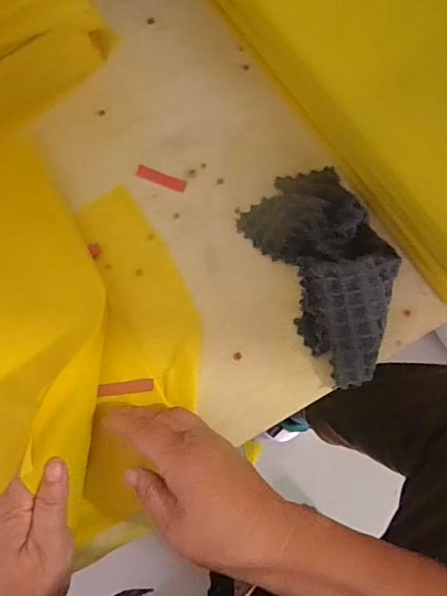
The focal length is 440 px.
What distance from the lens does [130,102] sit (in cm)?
40.5

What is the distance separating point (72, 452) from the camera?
319mm

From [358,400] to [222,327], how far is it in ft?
0.770

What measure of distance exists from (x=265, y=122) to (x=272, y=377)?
219 millimetres

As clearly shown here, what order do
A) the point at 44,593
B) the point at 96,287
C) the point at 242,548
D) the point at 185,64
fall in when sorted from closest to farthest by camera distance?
1. the point at 242,548
2. the point at 44,593
3. the point at 96,287
4. the point at 185,64

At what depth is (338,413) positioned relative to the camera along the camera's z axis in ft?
1.770

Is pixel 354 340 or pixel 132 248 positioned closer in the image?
pixel 354 340

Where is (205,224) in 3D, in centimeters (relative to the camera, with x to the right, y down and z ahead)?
(-1.5, -6.3, 37.6)

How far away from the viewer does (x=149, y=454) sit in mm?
283

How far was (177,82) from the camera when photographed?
1.322 feet

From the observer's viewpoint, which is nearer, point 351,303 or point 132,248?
point 351,303

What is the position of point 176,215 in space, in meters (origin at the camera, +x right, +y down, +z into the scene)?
(-0.040, -0.070, 0.380)

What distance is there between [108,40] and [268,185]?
0.208 m

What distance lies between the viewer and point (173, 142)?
1.288 feet

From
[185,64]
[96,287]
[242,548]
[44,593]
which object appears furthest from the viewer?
[185,64]

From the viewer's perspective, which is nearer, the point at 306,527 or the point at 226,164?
the point at 306,527

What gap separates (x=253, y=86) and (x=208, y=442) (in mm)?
303

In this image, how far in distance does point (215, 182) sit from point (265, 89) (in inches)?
3.78

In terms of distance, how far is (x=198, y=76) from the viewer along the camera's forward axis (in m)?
0.401

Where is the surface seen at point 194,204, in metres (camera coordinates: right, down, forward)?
(-0.025, -0.080, 0.380)

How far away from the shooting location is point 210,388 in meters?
0.349

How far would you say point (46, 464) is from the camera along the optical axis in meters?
0.299

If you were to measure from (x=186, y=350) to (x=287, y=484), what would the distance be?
0.468 metres
